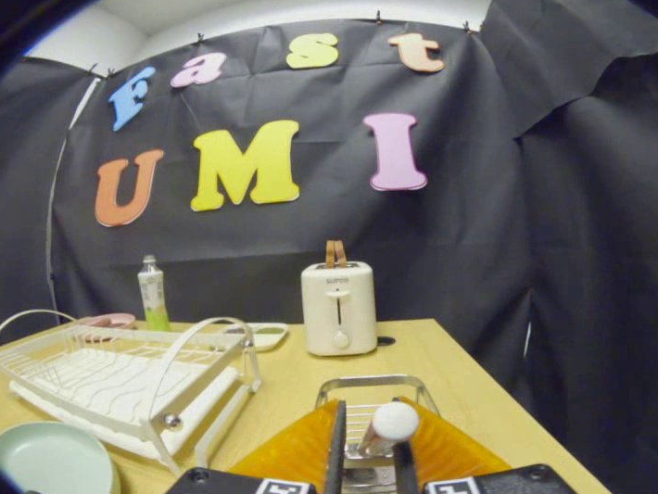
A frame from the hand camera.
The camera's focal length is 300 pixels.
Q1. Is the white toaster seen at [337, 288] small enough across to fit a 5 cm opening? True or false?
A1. False

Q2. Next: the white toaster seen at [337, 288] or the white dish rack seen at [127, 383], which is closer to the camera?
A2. The white dish rack

